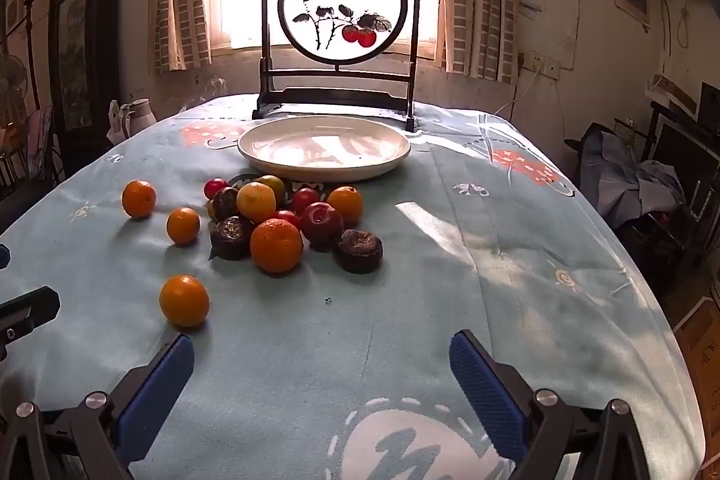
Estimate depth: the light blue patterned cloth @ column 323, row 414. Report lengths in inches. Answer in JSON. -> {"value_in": 5.9}
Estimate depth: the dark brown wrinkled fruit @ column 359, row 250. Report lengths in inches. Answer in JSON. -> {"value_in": 9.9}
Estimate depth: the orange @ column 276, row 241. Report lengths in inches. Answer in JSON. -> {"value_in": 9.5}
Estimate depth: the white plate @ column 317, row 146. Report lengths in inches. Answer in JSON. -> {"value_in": 18.6}
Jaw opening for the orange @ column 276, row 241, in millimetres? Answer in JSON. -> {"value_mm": 43}
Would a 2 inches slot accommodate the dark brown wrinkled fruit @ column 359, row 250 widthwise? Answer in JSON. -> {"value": true}
